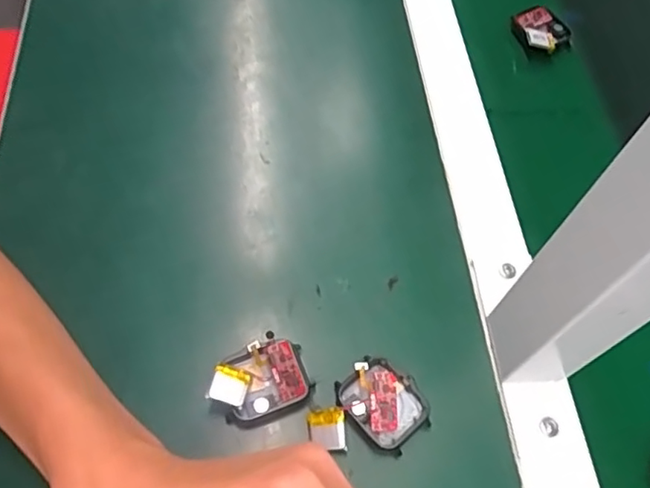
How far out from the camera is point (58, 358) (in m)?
0.272

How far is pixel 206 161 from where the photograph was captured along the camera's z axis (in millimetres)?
392

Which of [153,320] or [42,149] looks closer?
[153,320]

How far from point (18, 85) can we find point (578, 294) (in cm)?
39.0

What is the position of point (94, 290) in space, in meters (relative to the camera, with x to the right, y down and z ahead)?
(-0.135, 0.027, 0.345)

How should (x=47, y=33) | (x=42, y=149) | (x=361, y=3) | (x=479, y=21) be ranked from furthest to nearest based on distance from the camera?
(x=361, y=3) → (x=479, y=21) → (x=47, y=33) → (x=42, y=149)

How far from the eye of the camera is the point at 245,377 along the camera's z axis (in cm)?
31.0

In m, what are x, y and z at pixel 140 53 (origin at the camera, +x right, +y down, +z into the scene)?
(-0.138, -0.143, 0.442)

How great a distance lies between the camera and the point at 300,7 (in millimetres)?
561

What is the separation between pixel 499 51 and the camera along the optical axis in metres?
0.482

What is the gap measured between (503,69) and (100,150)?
1.022ft

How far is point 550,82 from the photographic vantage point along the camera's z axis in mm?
460

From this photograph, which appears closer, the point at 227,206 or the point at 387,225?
the point at 227,206

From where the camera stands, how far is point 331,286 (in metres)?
0.831

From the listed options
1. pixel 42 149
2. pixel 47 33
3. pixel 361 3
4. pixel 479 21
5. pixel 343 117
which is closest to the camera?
pixel 42 149

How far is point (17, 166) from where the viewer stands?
1.276ft

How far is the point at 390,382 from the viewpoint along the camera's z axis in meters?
0.313

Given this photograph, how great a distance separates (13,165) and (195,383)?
196mm

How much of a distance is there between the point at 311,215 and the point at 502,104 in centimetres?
39.0

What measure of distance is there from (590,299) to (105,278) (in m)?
0.261

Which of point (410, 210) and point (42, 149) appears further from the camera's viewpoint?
point (410, 210)

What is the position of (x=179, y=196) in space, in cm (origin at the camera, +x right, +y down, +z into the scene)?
(-9.3, -3.0, 37.5)

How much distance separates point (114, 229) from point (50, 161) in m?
0.075
